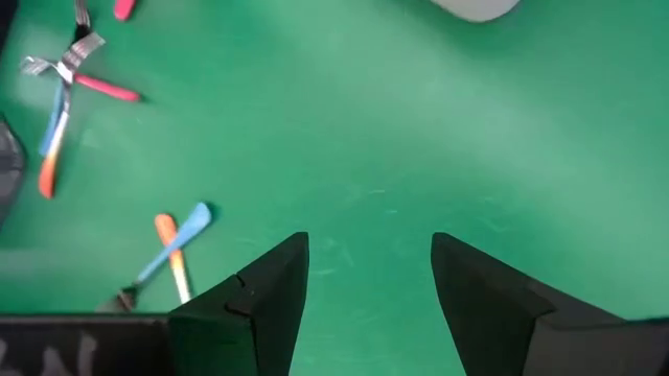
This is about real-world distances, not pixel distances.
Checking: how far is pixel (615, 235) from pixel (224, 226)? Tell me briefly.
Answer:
Pixel (615, 235) and pixel (224, 226) sit about 29.0 centimeters from each other.
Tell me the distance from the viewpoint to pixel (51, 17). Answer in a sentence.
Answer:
Seen from the camera, pixel (51, 17) lies at a depth of 41.2 centimeters.
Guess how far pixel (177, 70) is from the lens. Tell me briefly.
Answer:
Pixel (177, 70) lies at roughly 33.3 centimeters from the camera.
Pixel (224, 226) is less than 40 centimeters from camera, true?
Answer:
yes
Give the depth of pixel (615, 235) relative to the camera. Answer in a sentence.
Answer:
As far as I can tell, pixel (615, 235) is 19.4 centimeters from the camera.
